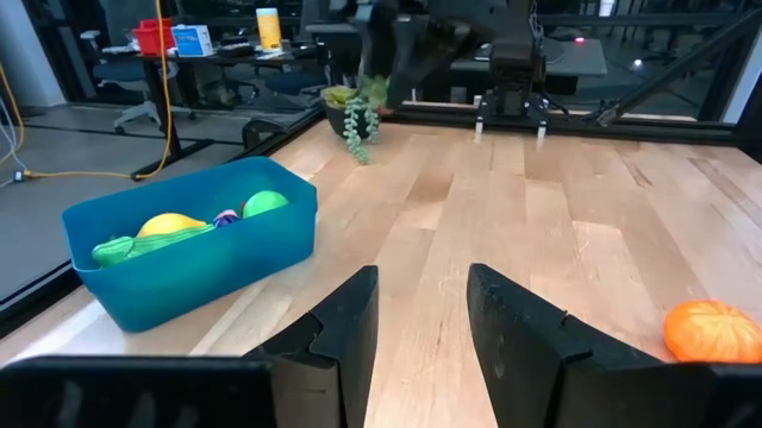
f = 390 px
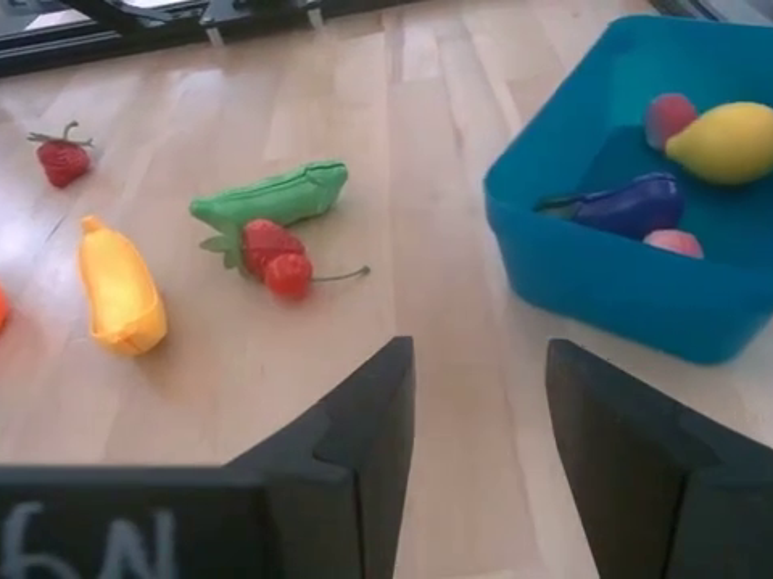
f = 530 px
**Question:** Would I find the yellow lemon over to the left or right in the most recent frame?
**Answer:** right

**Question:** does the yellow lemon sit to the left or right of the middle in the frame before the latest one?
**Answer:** left

